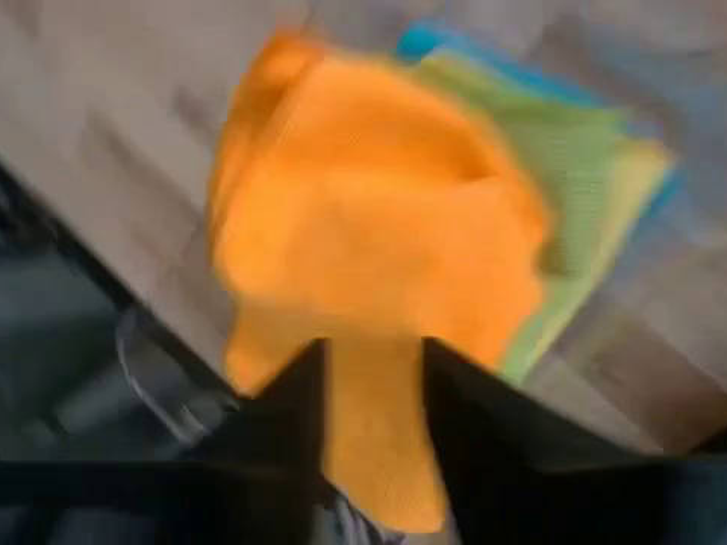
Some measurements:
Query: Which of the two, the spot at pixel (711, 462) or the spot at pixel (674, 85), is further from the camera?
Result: the spot at pixel (674, 85)
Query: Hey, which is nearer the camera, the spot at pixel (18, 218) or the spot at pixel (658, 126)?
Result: the spot at pixel (658, 126)
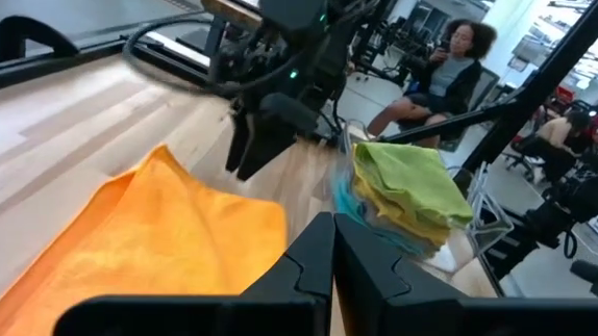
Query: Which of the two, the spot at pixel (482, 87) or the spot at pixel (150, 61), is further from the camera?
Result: the spot at pixel (482, 87)
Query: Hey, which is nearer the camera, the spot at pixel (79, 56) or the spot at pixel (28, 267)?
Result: the spot at pixel (28, 267)
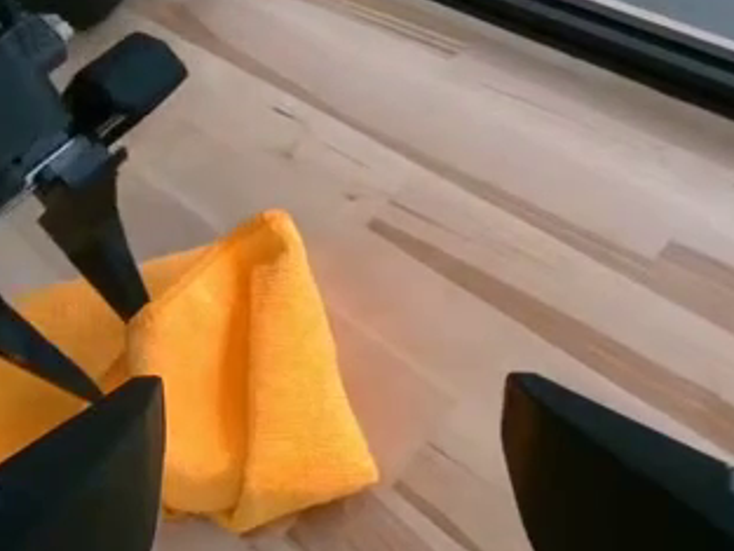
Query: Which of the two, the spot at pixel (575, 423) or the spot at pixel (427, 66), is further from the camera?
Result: the spot at pixel (427, 66)
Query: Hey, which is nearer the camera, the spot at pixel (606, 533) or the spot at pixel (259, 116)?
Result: the spot at pixel (606, 533)
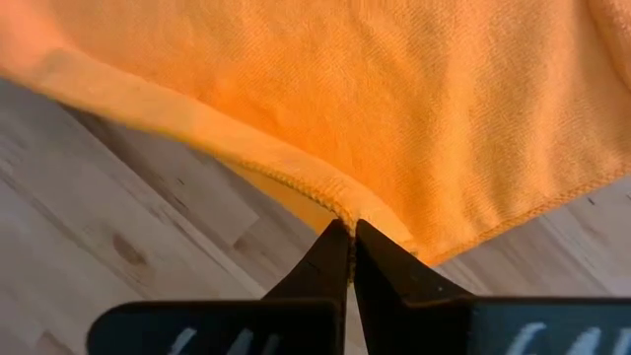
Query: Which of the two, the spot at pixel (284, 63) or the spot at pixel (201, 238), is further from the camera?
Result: the spot at pixel (201, 238)
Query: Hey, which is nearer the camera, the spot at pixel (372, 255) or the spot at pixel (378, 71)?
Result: the spot at pixel (372, 255)
